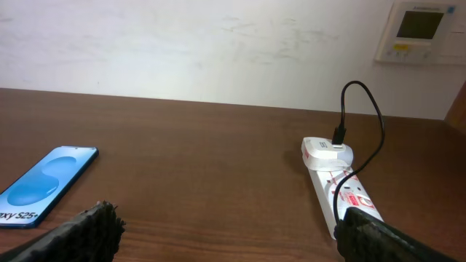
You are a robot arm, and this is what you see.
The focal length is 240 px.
Counting sideways only, which of the white adapter at 328,159 or the phone at 31,196 sits farther from the left side of the frame? the white adapter
If you stood in front of the camera, facing it, which way, right or left, would you turn your head to look straight at the white adapter at 328,159? left
Sweeping right in the camera image, does the gripper travel away from or toward the phone at 31,196? away from
